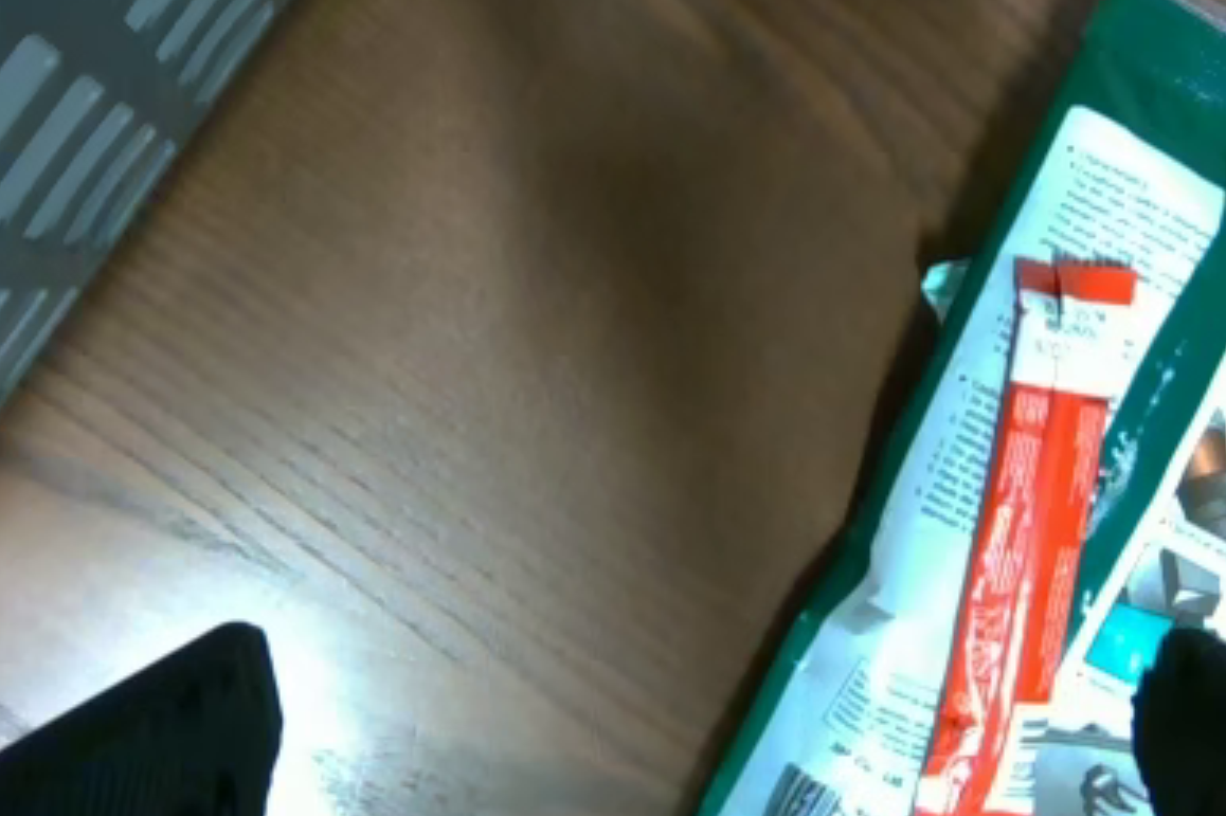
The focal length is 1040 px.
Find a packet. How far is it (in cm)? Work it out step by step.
Pixel: (1068, 296)
Endpoints: (975, 537), (1078, 557)
Size in the image = √((1078 - 975)² + (557 - 537)²) = 105 px
True size ≈ 2.8 cm
Distance = focal length · true size / size in the image = 1040 · 2.8 / 105 = 27.7 cm
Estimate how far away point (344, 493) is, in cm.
26.7
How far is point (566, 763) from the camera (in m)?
0.276
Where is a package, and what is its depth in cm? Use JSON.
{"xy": [1224, 176], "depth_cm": 27.5}
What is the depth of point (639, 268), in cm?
28.6
